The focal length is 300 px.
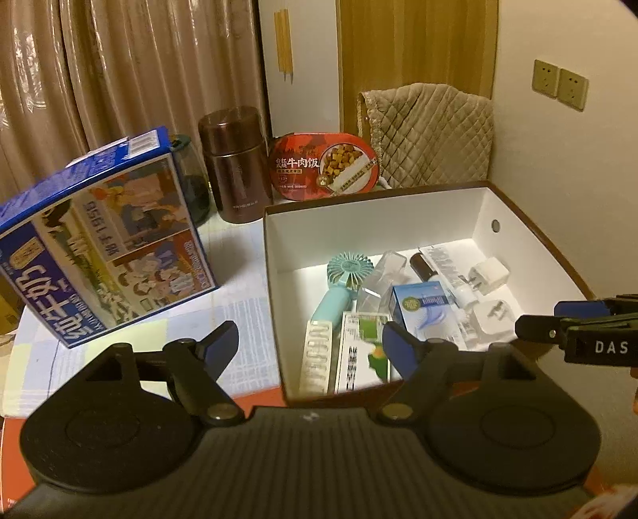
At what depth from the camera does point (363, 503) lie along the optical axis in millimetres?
36

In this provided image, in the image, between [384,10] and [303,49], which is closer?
[384,10]

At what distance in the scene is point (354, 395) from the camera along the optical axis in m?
0.189

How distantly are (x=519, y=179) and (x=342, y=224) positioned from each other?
0.669 m

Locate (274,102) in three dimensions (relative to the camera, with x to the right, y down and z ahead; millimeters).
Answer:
(-156, -638, 1142)

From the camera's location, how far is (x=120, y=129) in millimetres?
1062

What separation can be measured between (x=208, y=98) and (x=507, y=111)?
1.164 metres

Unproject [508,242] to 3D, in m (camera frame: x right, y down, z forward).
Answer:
(0.291, -0.017, 0.370)

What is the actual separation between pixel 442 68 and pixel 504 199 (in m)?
0.442

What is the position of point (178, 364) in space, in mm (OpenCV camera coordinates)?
(-40, 34, 80)

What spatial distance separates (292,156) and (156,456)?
1.773 feet

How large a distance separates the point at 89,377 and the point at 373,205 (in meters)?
0.366

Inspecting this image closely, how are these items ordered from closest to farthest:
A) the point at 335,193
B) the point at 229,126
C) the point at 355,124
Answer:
the point at 229,126, the point at 335,193, the point at 355,124

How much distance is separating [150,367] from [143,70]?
1.421 metres

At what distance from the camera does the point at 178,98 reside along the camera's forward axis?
1106 millimetres

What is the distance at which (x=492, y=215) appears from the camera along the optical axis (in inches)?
15.58

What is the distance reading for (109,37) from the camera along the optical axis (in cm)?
79.3

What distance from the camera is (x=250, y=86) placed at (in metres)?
1.201

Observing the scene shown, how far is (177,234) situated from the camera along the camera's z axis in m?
0.336

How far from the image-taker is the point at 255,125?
45.5 cm

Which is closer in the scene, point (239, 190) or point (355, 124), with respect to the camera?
point (239, 190)

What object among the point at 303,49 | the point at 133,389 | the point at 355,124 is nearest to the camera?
the point at 133,389

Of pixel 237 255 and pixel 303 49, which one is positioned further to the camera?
pixel 303 49
